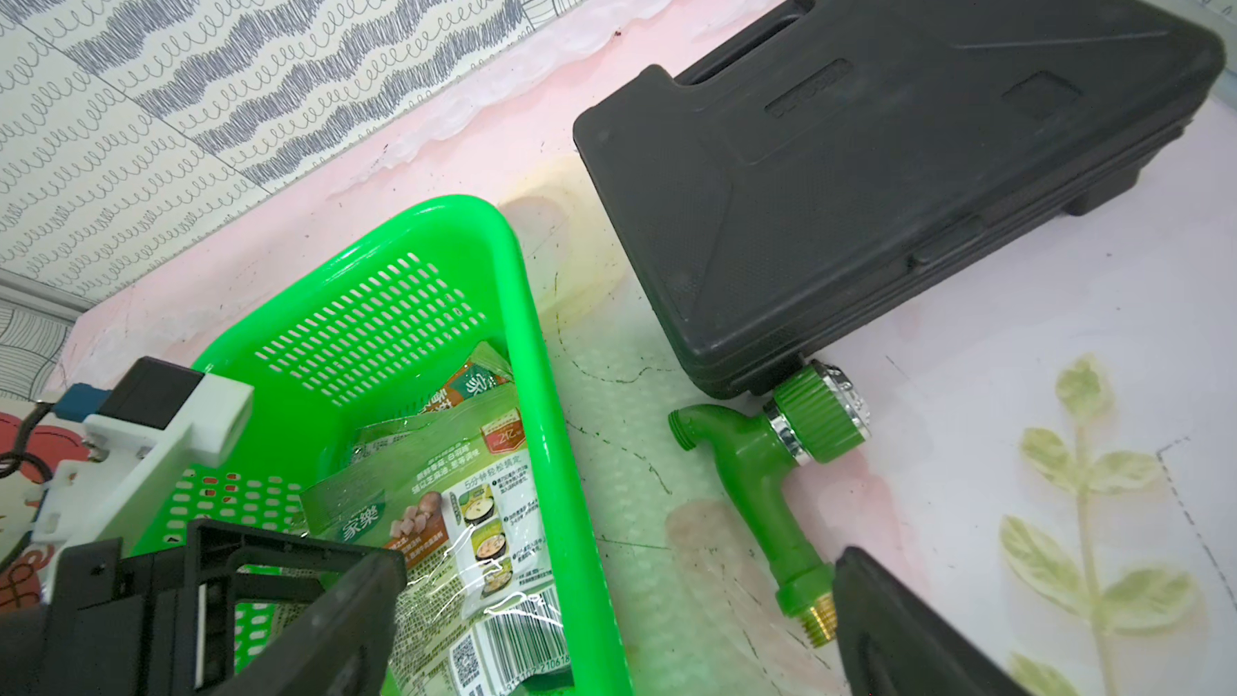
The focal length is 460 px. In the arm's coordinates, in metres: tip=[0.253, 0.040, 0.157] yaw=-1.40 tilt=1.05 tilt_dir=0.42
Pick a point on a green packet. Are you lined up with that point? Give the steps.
Green packet: pixel (436, 499)
Spot straight below the gripper: (735, 592)
Offset right in the picture ≈ -0.146 m
Offset up in the picture ≈ 0.040 m
Picture right, in the arm's axes = (cos(yaw), sin(yaw)) = (cos(-1.40), sin(-1.40)) = (0.170, -0.985)
Picture up, in the arm's axes = (-sin(yaw), cos(yaw)) = (0.985, 0.170)
Move = offset right · picture right + offset up · picture up = -0.146 · (0.170, -0.985) + 0.040 · (0.985, 0.170) = (0.015, 0.151) m
Goal = tip + move = (0.253, 0.040) + (0.015, 0.151) = (0.268, 0.191) m
Distance to move = √(0.015² + 0.151²) = 0.152 m
Lined up (within 0.02 m)? 0.152 ≥ 0.02, so no
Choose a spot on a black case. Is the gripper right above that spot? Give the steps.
Black case: pixel (956, 92)
Spot straight below the gripper: (735, 592)
Offset right in the picture ≈ 0.128 m
Offset up in the picture ≈ 0.174 m
Picture right, in the arm's axes = (cos(yaw), sin(yaw)) = (cos(-1.40), sin(-1.40)) = (0.170, -0.985)
Picture up, in the arm's axes = (-sin(yaw), cos(yaw)) = (0.985, 0.170)
Move = offset right · picture right + offset up · picture up = 0.128 · (0.170, -0.985) + 0.174 · (0.985, 0.170) = (0.193, -0.097) m
Goal = tip + move = (0.253, 0.040) + (0.193, -0.097) = (0.446, -0.057) m
Distance to move = √(0.193² + (-0.097)²) = 0.216 m
Lined up (within 0.02 m)? 0.216 ≥ 0.02, so no
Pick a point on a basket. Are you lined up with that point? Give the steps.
Basket: pixel (344, 352)
Spot straight below the gripper: (735, 592)
Offset right in the picture ≈ -0.233 m
Offset up in the picture ≈ 0.131 m
Picture right, in the arm's axes = (cos(yaw), sin(yaw)) = (cos(-1.40), sin(-1.40)) = (0.170, -0.985)
Picture up, in the arm's axes = (-sin(yaw), cos(yaw)) = (0.985, 0.170)
Move = offset right · picture right + offset up · picture up = -0.233 · (0.170, -0.985) + 0.131 · (0.985, 0.170) = (0.089, 0.252) m
Goal = tip + move = (0.253, 0.040) + (0.089, 0.252) = (0.342, 0.292) m
Distance to move = √(0.089² + 0.252²) = 0.267 m
Lined up (within 0.02 m)? 0.267 ≥ 0.02, so no
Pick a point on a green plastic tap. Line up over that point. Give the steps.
Green plastic tap: pixel (809, 424)
Spot straight below the gripper: (735, 592)
Offset right in the picture ≈ 0.045 m
Offset up in the picture ≈ 0.058 m
Picture right, in the arm's axes = (cos(yaw), sin(yaw)) = (cos(-1.40), sin(-1.40)) = (0.170, -0.985)
Picture up, in the arm's axes = (-sin(yaw), cos(yaw)) = (0.985, 0.170)
Move = offset right · picture right + offset up · picture up = 0.045 · (0.170, -0.985) + 0.058 · (0.985, 0.170) = (0.065, -0.034) m
Goal = tip + move = (0.253, 0.040) + (0.065, -0.034) = (0.318, 0.006) m
Distance to move = √(0.065² + (-0.034)²) = 0.073 m
Lined up to begin with (within 0.02 m)? 0.073 ≥ 0.02, so no
